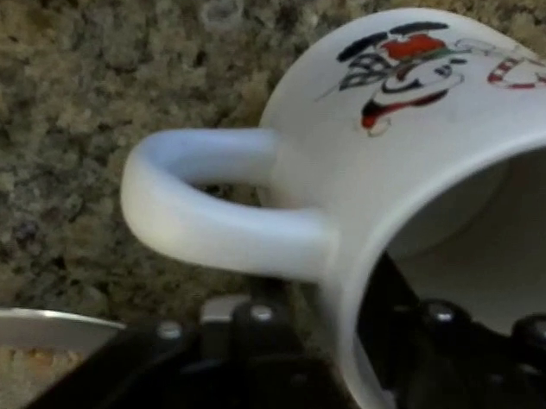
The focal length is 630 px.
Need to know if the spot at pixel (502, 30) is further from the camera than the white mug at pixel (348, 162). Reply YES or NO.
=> YES
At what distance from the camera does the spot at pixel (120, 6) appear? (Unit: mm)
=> Approx. 192 mm
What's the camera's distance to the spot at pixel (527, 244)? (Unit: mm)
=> Approx. 215 mm
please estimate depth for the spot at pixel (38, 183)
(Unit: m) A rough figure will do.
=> Approx. 0.21 m
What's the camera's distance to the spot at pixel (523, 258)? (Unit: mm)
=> Approx. 215 mm
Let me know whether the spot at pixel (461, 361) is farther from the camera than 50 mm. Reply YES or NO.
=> YES
